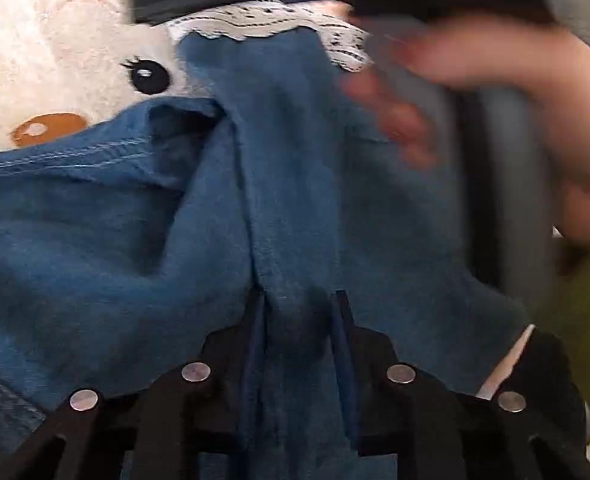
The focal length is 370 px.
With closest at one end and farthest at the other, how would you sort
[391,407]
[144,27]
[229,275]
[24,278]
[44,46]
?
[391,407] → [24,278] → [229,275] → [44,46] → [144,27]

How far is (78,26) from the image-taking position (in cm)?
16.8

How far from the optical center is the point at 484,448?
0.059 m

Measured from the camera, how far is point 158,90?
0.579 ft

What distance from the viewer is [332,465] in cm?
11.3

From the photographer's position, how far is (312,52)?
0.704 ft

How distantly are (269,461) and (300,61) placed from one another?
0.205 meters

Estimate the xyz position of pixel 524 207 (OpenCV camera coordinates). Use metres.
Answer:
(0.072, -0.009, 0.099)

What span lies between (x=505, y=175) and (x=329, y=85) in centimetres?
14.0

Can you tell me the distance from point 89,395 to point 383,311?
0.119 meters

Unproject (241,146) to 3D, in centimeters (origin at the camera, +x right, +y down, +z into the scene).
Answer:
(-2.3, -3.9, 15.0)

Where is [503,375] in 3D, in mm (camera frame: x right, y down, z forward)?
(121, 82, 182)

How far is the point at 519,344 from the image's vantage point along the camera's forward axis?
0.644ft

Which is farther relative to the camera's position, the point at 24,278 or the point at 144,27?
the point at 144,27

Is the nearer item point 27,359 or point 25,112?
point 27,359

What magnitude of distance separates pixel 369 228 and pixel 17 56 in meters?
0.210

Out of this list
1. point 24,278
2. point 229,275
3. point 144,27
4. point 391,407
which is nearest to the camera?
point 391,407

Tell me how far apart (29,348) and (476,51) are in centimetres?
14.5

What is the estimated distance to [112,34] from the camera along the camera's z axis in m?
0.179

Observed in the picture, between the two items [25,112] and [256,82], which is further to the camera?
[256,82]

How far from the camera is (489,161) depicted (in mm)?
98

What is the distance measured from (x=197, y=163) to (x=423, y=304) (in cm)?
12.0

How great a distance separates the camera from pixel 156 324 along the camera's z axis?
110mm
